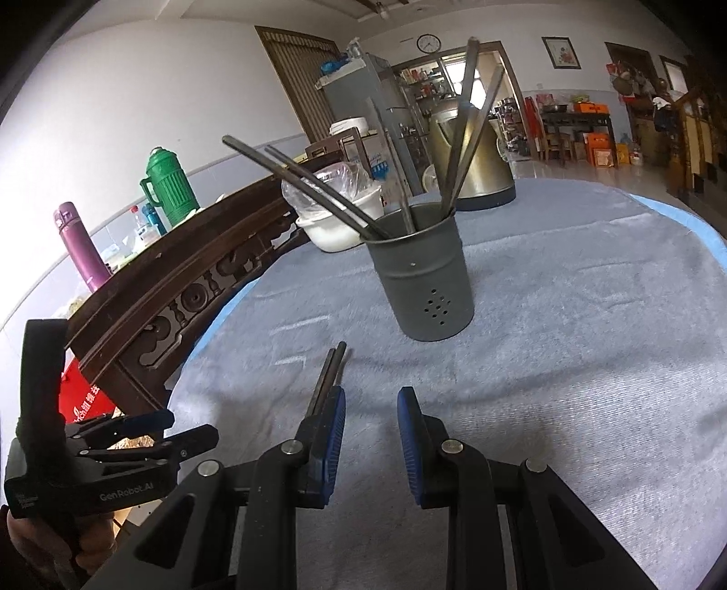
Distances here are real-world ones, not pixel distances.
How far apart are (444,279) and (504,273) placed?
0.390ft

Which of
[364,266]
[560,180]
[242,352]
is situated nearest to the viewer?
[242,352]

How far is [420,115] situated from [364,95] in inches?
57.21

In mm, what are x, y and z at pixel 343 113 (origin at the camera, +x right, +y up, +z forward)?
(-254, 2191, 2365)

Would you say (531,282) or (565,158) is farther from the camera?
(565,158)

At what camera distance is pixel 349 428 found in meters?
0.200

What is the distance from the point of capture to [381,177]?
1977 mm

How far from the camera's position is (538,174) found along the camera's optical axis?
2498mm

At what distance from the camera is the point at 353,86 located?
2.116 meters

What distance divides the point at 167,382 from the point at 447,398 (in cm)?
51.1

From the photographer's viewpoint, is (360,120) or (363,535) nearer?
(363,535)

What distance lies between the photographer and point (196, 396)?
0.309m

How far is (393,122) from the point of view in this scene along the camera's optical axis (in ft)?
7.554

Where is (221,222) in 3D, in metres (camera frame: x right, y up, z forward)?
(-0.323, 0.216, 0.528)

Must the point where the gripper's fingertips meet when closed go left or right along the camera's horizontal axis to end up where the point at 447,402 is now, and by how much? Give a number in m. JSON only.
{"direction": "right", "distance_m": 0.056}

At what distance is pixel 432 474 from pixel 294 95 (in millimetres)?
2979

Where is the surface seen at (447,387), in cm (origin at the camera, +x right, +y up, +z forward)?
(5.9, -5.0, 19.8)

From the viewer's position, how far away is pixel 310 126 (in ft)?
7.153

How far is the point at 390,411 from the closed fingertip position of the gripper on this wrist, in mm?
78

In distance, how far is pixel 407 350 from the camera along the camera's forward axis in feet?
0.812

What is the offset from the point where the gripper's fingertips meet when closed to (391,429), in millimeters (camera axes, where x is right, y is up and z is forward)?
(16, -41, 57)

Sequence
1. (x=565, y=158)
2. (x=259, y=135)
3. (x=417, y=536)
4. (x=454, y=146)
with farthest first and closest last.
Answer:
(x=565, y=158) → (x=259, y=135) → (x=454, y=146) → (x=417, y=536)

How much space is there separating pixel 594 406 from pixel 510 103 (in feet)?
16.385

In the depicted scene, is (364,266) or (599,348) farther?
(364,266)

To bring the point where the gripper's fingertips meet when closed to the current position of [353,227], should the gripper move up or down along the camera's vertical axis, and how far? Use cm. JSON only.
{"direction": "up", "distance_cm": 10.8}

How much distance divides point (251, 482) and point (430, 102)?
480.8cm

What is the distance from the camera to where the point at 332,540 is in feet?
0.431
